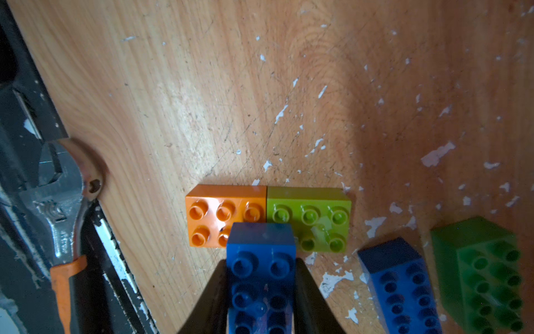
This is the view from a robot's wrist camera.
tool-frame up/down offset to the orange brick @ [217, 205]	Up: 17 millimetres
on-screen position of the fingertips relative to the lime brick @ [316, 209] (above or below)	Below
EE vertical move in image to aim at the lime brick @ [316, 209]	Up
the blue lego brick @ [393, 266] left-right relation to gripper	Right
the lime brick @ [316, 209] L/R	Right
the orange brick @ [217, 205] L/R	Left
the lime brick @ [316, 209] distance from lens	108 millimetres
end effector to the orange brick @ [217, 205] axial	26 millimetres
